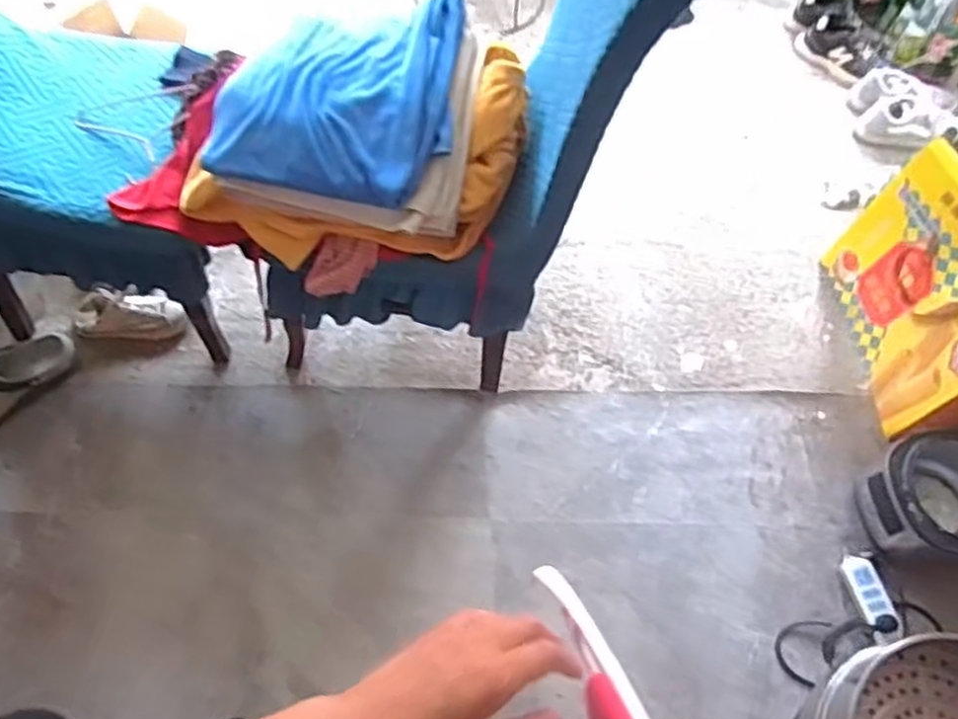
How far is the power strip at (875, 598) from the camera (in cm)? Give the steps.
Edges: (847, 554), (892, 639)
Real size ≈ 18.3 cm
Size in the image = √((892 − 847)² + (639 − 554)²) = 96 px
Focal length ≈ 750 px
Depth = focal length × real size / size in the image = 750 × 18.3 / 96 = 143.0 cm
